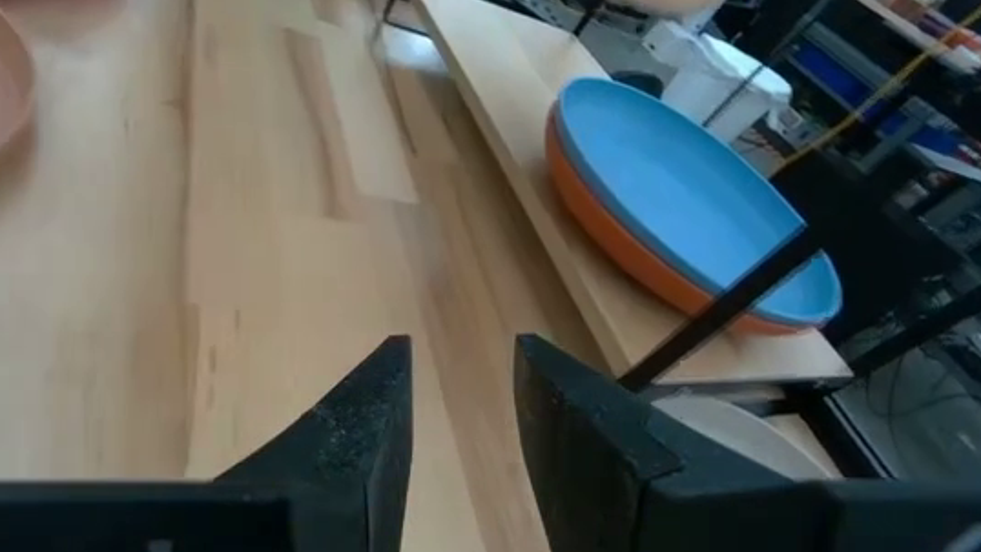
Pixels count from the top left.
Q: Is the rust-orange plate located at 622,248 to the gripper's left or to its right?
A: Right
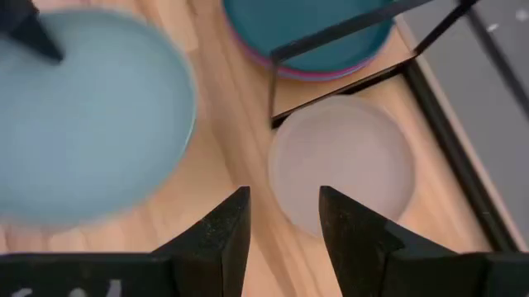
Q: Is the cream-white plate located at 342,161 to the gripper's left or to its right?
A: Right
